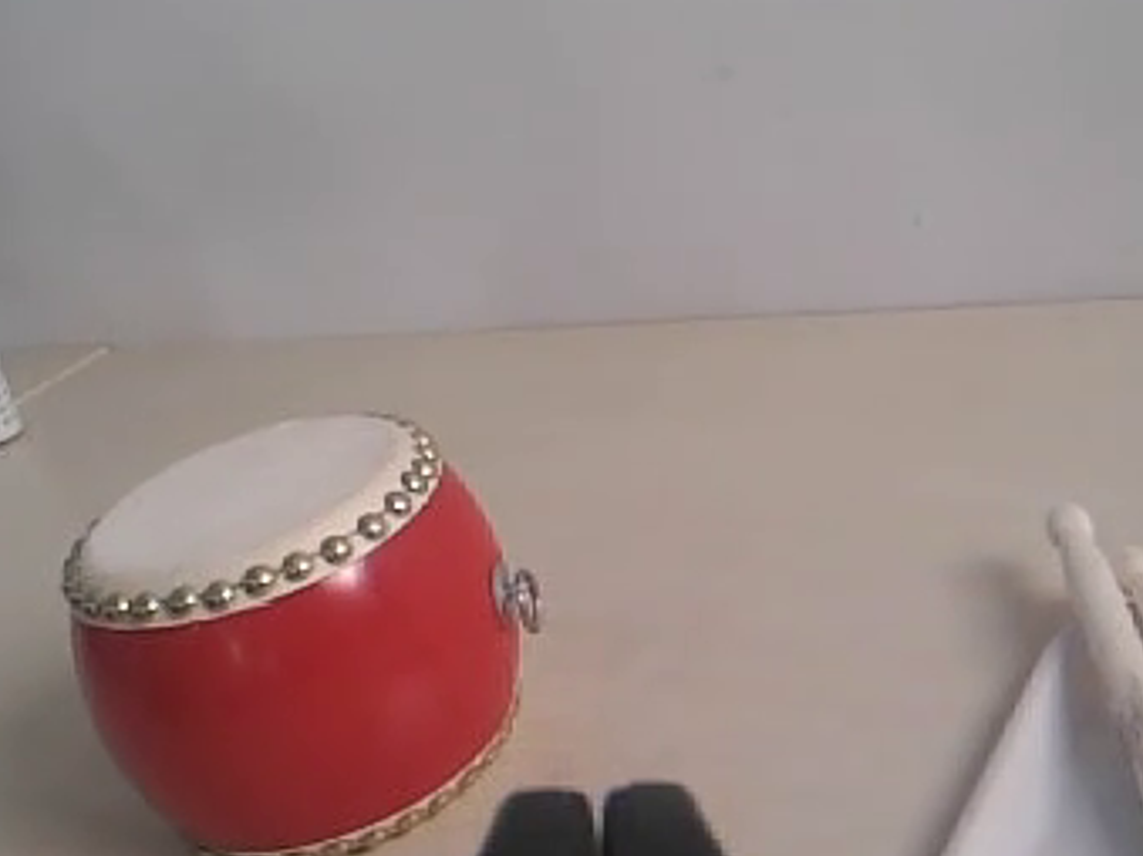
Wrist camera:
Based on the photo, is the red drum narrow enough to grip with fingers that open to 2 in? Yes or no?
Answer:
no
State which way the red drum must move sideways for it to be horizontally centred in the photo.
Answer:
right
